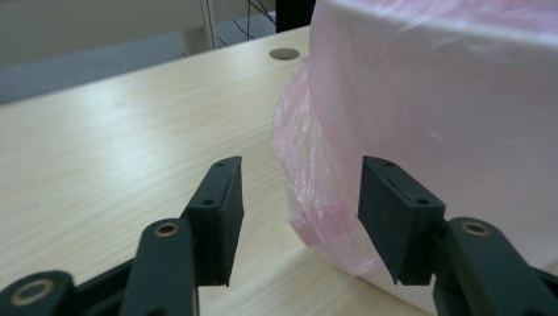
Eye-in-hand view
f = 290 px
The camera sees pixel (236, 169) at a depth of 3.8 in.
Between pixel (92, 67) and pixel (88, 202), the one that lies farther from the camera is pixel (92, 67).
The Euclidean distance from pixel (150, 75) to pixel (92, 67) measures 74.8 in.
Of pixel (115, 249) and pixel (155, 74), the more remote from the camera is pixel (155, 74).
